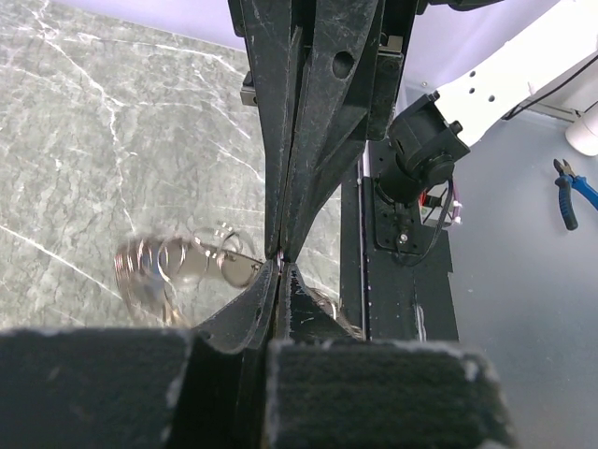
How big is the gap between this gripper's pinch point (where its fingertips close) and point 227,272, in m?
0.273

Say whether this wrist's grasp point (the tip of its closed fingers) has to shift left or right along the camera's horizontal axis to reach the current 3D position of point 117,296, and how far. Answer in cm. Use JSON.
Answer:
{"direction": "left", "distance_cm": 18.0}

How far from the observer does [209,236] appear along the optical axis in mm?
433

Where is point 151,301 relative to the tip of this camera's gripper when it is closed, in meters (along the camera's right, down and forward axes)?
(-0.146, 0.060, 0.229)

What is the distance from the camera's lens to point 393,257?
0.478 m

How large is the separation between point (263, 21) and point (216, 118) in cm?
42.6

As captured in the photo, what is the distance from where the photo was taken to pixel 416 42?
64.2 cm

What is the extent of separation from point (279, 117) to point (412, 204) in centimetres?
41.7

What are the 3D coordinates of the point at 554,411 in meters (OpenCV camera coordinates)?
(0.303, 0.217, 0.427)

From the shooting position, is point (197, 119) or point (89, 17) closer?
point (197, 119)

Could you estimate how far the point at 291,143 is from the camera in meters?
0.136

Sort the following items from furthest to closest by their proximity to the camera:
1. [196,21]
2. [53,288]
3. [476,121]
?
[196,21]
[476,121]
[53,288]

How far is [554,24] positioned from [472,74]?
0.077 meters

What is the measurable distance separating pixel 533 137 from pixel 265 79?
74.3cm

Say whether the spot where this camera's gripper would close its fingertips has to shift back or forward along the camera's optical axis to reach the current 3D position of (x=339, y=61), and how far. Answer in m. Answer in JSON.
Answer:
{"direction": "back", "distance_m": 0.024}

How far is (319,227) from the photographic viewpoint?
47.7 centimetres

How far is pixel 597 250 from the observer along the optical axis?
1.920 feet

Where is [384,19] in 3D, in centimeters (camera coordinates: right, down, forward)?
(3.6, -8.6, 15.0)

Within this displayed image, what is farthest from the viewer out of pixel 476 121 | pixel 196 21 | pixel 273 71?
pixel 196 21

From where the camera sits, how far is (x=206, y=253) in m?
0.417

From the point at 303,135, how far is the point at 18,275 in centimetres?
37.1

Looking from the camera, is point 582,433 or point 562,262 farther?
point 562,262

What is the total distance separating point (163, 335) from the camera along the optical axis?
34 mm

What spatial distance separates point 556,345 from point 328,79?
0.521 meters

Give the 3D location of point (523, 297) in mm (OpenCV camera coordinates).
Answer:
(311, 98, 498)

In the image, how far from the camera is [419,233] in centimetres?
50.0

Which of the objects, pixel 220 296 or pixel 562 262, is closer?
pixel 220 296
